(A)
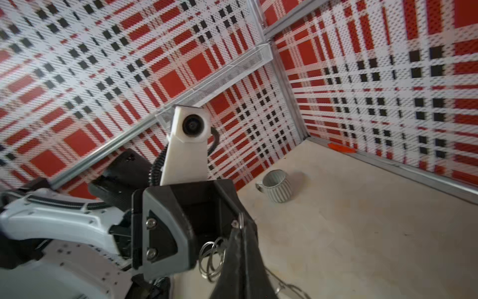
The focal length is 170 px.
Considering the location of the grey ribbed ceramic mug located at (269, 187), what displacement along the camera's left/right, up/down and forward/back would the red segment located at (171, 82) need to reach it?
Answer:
34.5 cm right; 34.1 cm down; 8.0 cm back.
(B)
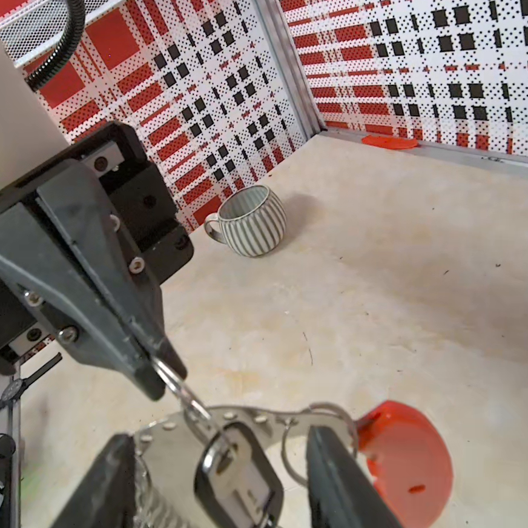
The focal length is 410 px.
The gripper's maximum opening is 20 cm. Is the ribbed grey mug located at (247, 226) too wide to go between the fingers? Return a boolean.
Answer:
False
